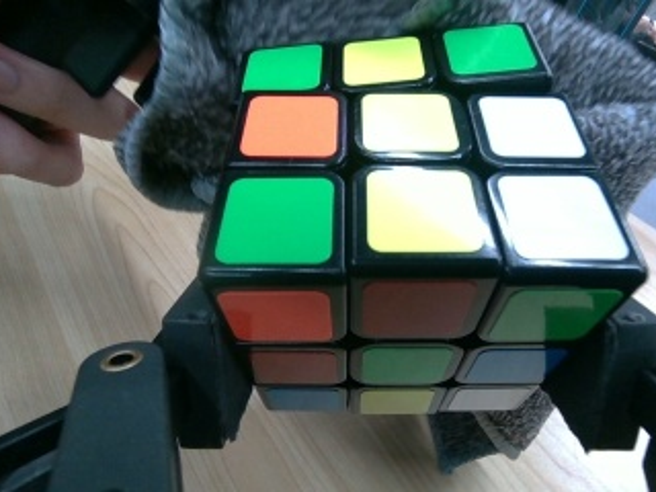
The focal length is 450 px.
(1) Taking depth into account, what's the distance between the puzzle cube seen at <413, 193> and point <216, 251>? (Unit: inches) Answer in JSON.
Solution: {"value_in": 1.2}
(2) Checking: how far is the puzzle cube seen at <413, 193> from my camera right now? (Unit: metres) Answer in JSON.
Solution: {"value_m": 0.069}
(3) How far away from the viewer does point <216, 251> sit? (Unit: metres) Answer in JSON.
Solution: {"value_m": 0.065}
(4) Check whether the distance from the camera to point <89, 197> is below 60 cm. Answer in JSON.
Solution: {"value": true}
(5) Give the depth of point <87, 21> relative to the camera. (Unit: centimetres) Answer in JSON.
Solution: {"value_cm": 13.8}
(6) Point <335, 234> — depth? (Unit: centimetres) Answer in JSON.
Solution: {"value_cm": 6.5}
